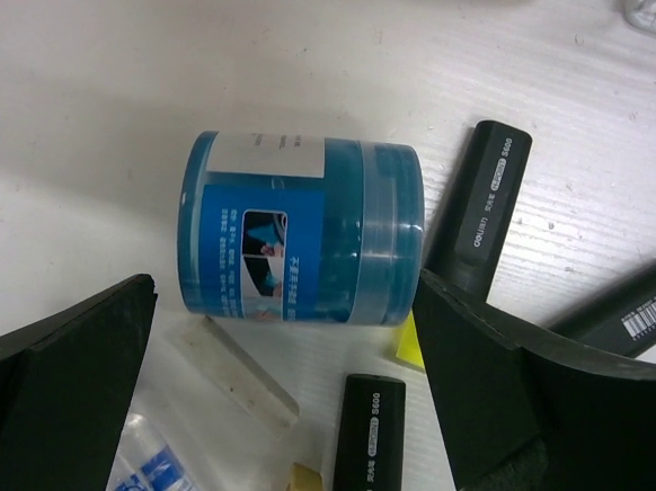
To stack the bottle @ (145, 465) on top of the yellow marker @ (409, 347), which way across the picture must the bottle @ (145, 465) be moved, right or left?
right
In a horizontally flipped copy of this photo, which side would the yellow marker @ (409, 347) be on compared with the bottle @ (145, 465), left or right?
left
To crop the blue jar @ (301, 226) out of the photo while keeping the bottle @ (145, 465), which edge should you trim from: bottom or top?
top
